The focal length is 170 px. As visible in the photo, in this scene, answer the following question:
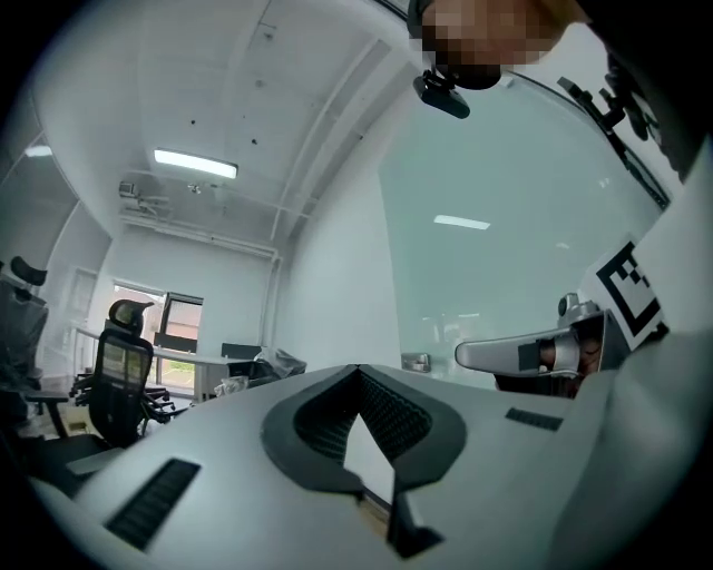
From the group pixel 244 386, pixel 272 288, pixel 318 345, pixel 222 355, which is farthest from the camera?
pixel 272 288

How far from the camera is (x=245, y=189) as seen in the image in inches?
100.58

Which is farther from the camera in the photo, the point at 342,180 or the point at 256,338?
the point at 256,338

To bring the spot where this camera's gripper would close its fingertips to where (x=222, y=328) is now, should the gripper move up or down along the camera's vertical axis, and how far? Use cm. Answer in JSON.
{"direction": "down", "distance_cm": 74.4}

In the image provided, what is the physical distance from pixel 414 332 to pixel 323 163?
2.395 m

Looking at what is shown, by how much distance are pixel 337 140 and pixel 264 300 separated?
9.696 feet

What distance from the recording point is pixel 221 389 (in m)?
1.116

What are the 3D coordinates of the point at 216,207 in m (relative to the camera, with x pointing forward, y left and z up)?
(2.706, 2.878, 1.597)

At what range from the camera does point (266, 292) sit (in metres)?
3.144

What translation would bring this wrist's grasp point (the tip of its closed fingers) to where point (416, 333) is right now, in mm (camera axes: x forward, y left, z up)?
(538, -233, -143)

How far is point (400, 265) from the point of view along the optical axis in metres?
0.801

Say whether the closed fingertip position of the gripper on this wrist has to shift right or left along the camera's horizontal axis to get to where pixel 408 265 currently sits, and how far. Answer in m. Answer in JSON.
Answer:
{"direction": "right", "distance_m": 0.230}

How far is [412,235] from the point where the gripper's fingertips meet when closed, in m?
0.755

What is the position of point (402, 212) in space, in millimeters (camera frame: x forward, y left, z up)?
(841, -245, 389)

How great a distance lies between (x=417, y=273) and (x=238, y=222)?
3.836 m

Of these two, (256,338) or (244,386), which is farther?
(256,338)

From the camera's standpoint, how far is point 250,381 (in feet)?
3.846

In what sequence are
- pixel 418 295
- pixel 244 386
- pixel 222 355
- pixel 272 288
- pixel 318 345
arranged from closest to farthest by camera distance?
pixel 418 295 < pixel 244 386 < pixel 318 345 < pixel 222 355 < pixel 272 288

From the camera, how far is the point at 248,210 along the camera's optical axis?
3.072 meters

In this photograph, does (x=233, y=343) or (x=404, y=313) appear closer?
(x=404, y=313)

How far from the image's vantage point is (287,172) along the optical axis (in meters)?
2.353

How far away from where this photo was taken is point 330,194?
2264 mm

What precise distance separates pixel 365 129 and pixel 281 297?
322.5 cm

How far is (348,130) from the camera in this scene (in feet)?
5.277

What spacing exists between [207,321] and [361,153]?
3.581 m

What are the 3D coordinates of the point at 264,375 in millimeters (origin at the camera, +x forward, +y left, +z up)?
(1276, 811, -803)

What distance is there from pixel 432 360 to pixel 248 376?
1.481m
